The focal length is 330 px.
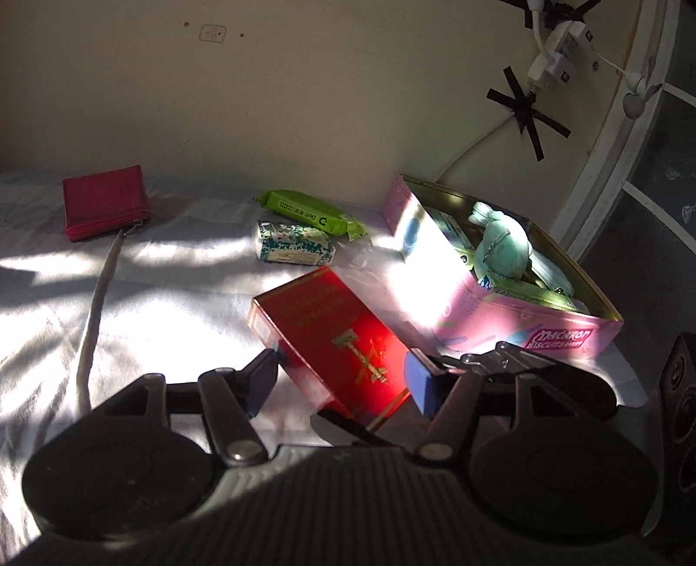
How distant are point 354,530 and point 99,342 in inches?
8.95

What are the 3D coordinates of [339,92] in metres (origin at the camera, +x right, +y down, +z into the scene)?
(0.001, -0.259, 0.396)

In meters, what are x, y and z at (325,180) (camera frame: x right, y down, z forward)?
(-0.021, -0.152, 0.481)

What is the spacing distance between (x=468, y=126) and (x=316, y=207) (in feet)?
0.994

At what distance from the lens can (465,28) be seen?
34.8cm

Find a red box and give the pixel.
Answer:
(339, 344)

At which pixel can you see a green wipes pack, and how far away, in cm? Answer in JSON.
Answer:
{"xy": [313, 213], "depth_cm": 36.6}

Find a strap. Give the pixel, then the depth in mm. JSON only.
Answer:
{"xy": [96, 314], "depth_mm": 200}

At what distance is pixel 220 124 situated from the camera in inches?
15.33

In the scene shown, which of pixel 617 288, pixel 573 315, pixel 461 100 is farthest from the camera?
pixel 617 288

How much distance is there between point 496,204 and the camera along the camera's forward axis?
1.893 ft

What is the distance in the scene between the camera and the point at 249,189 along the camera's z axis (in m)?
0.446

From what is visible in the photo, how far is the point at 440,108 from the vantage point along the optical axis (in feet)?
1.427

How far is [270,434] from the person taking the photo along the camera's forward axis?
0.595 ft

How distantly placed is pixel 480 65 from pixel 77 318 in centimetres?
59.3

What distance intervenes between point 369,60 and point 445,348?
0.378m

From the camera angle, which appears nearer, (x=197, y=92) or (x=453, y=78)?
(x=197, y=92)

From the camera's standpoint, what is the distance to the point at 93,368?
0.552 ft

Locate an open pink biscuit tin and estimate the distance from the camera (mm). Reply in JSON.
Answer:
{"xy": [500, 322], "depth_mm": 272}

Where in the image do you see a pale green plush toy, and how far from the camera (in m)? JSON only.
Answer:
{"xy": [500, 248], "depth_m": 0.334}

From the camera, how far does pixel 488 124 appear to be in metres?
0.462

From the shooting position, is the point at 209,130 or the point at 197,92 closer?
the point at 197,92

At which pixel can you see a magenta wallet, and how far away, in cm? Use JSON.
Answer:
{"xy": [105, 203], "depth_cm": 26.8}
